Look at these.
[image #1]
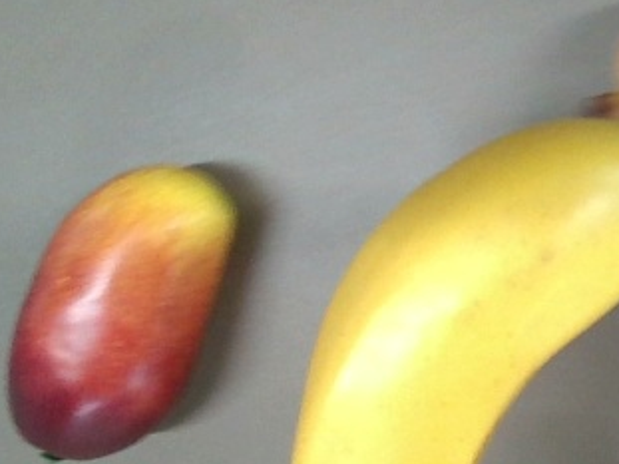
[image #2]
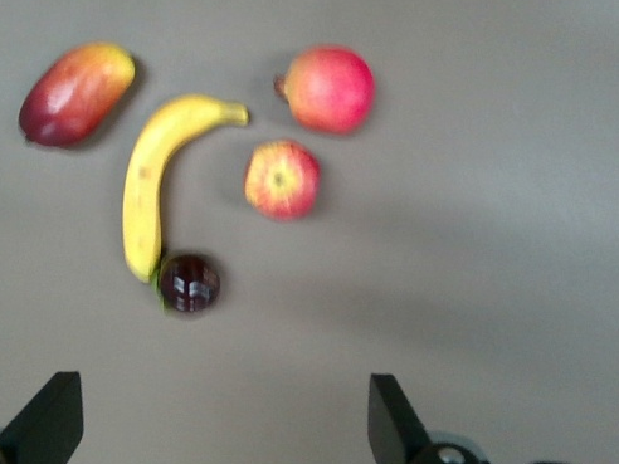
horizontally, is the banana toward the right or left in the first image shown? Right.
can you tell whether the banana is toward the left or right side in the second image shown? Left.
